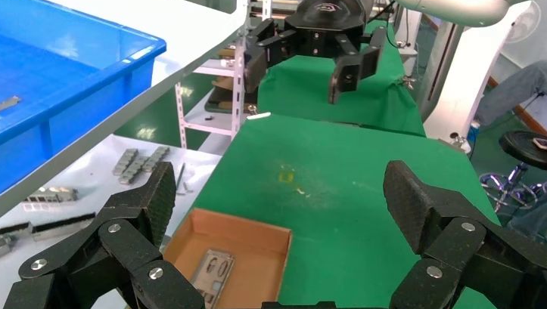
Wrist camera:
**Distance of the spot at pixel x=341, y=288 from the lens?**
Around 21.2 inches.

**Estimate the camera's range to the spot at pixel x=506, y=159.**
97.1 inches from the camera.

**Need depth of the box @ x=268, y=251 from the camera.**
Its depth is about 22.7 inches.

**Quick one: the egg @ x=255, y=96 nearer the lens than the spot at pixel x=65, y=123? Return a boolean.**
I can't see the egg here.

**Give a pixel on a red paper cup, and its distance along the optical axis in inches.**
I'd need a view that shows the red paper cup, and this one doesn't.

